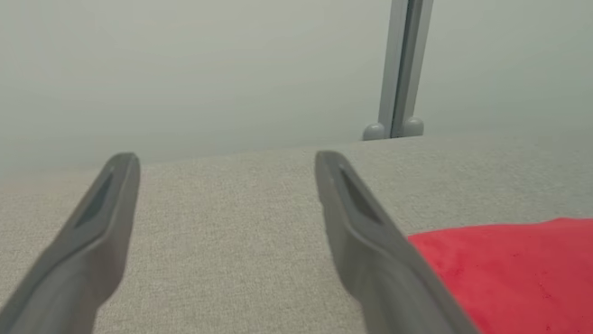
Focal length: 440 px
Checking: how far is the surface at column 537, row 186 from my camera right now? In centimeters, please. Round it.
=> 42
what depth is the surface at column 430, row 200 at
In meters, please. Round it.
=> 0.40
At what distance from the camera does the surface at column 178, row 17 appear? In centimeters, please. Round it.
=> 63
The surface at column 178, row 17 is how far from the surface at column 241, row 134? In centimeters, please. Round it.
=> 23
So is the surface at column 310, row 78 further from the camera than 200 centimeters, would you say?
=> no
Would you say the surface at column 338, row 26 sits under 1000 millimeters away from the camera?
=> yes
